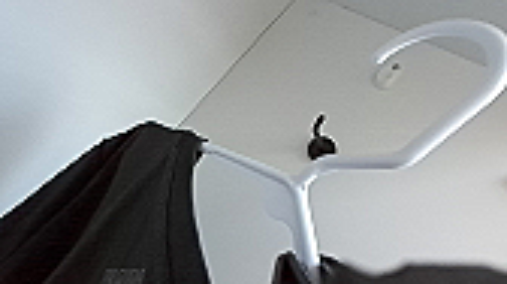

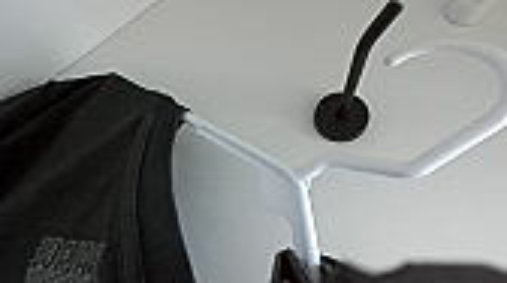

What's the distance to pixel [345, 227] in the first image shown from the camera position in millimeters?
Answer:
354 mm or so.
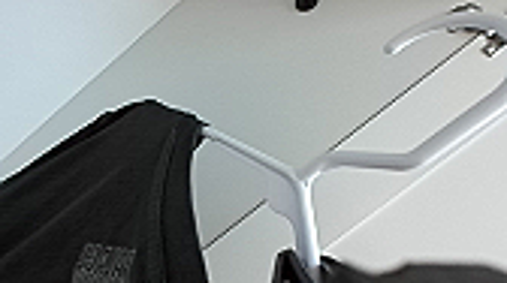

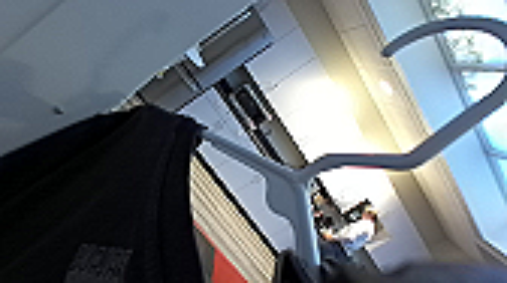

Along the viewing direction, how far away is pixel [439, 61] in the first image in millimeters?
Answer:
That's 378 mm.
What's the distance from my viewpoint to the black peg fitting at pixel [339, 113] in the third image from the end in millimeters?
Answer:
Depth: 185 mm.
